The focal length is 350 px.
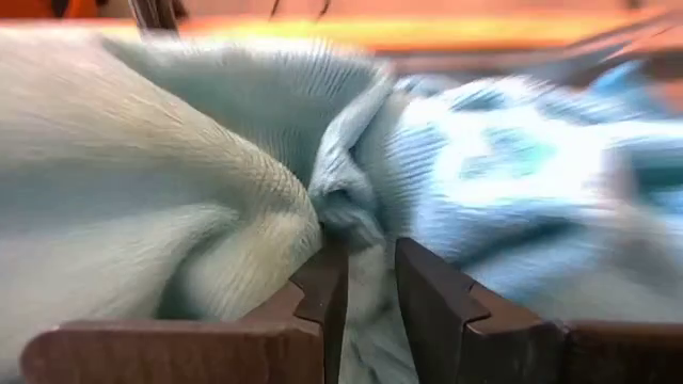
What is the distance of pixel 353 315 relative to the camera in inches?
3.89

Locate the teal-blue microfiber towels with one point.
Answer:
[352,203]

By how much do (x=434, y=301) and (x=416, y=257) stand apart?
1.8cm

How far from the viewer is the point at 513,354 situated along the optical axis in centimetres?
4.6

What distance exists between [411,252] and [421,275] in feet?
0.04

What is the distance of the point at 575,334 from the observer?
0.118 ft

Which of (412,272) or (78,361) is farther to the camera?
(412,272)

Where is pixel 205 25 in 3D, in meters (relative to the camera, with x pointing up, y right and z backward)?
(0.085, -0.069, -0.170)

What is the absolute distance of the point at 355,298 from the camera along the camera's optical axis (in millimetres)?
99

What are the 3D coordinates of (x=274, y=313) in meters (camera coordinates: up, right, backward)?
(-0.021, -0.012, -0.061)

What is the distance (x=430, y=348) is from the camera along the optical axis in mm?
74

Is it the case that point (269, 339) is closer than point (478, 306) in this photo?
Yes

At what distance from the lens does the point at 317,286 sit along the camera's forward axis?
2.82 inches

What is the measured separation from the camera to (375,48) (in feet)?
0.58

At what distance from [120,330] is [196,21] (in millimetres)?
177

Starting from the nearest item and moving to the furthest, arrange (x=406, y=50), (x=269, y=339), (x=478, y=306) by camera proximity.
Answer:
(x=269, y=339), (x=478, y=306), (x=406, y=50)

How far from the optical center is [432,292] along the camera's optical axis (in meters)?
0.07
